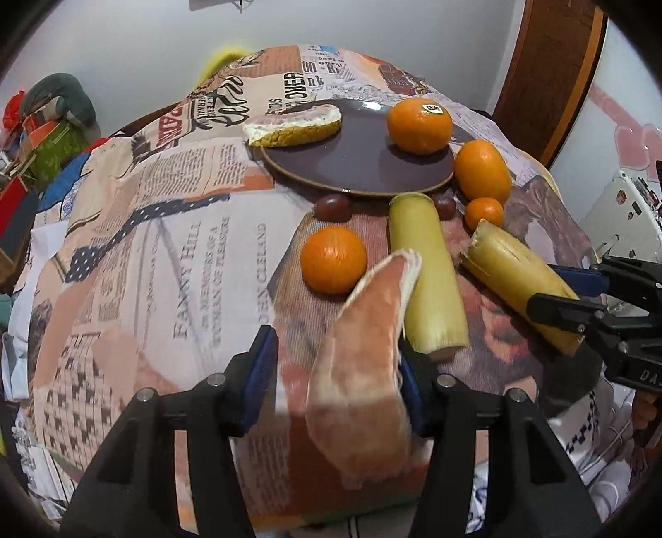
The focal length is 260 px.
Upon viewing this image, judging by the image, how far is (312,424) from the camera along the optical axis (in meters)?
0.084

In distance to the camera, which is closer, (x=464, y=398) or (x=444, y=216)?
(x=464, y=398)

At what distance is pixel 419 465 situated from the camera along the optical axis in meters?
0.091

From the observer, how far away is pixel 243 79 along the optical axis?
404mm

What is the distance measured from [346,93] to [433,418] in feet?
1.559

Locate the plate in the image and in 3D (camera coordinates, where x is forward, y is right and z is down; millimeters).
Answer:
(356, 166), at (217, 22, -91)

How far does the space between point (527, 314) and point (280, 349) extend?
0.142 meters

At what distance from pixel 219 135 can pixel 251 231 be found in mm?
162

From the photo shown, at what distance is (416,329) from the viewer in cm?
10.8

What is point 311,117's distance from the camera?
22.0 centimetres

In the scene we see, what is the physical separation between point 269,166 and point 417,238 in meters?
0.147

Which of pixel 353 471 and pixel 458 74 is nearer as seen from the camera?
pixel 353 471

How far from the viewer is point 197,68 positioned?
89.3 centimetres

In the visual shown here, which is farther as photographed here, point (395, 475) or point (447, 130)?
point (447, 130)

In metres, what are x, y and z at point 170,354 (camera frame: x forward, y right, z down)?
(0.114, -0.089, 0.048)

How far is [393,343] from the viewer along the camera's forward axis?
3.61 inches

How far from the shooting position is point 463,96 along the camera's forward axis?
157.6 centimetres

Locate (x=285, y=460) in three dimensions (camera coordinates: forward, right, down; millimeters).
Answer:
(91, -21, 89)
